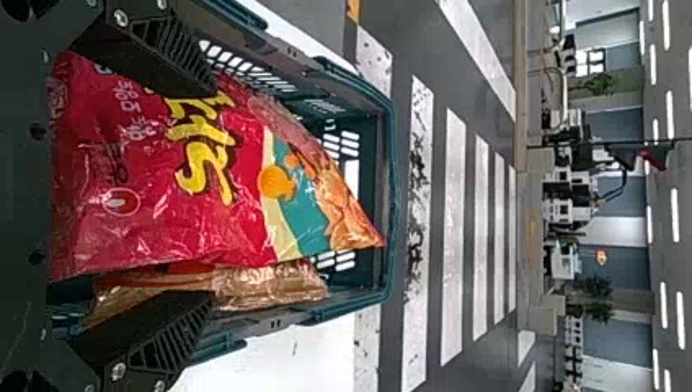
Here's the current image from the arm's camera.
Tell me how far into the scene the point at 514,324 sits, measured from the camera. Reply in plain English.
18.1 feet.
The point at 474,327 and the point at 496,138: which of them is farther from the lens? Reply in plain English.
The more distant is the point at 496,138.
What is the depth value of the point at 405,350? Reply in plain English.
Roughly 7.9 feet.
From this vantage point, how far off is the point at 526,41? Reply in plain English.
The camera is 20.1 feet from the point at 526,41.
